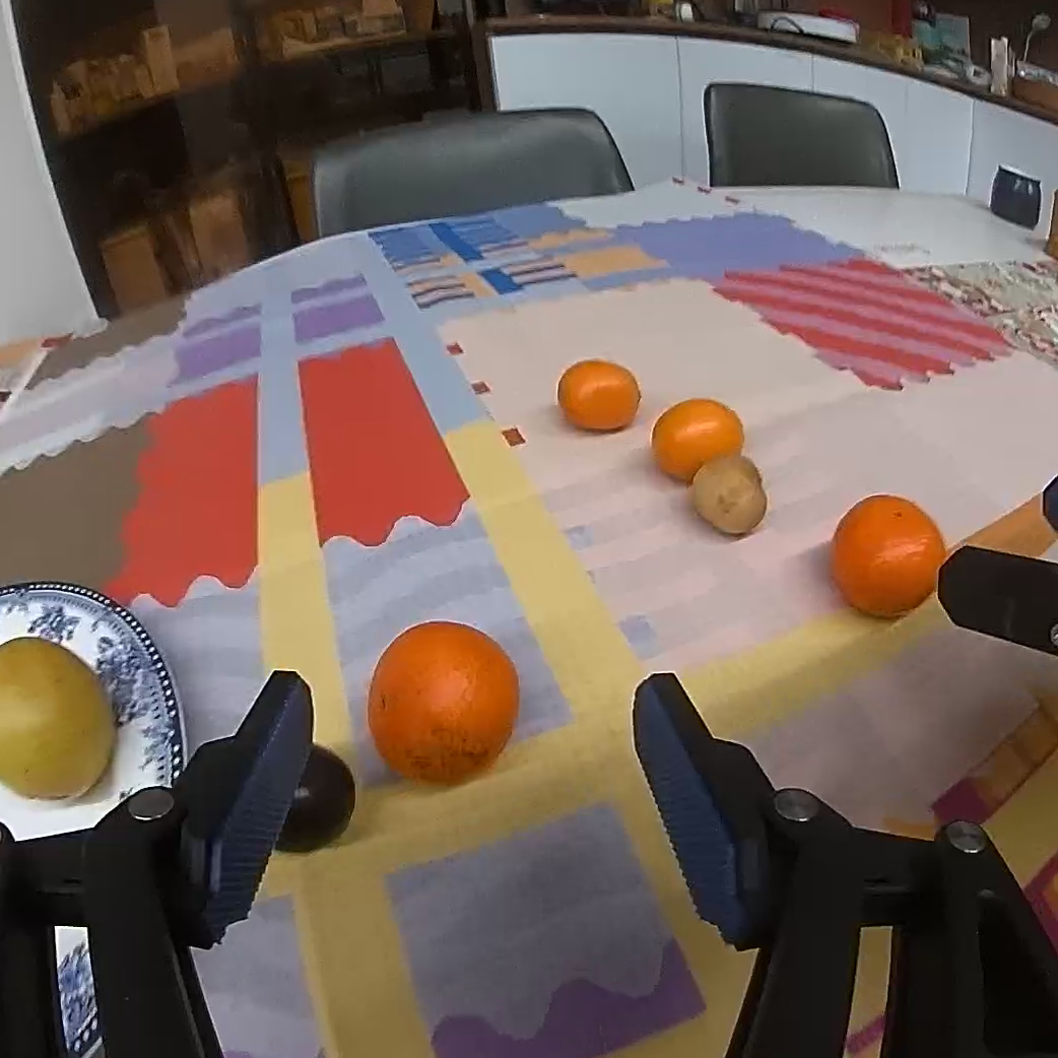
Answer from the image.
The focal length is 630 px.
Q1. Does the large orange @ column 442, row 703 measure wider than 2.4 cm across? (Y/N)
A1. Y

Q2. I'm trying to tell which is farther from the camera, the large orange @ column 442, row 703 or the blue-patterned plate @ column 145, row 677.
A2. blue-patterned plate

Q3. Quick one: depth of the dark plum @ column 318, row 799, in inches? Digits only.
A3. 5.4

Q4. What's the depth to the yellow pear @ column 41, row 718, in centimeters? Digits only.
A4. 13.6

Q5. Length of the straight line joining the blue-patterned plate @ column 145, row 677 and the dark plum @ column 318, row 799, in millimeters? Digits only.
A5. 80

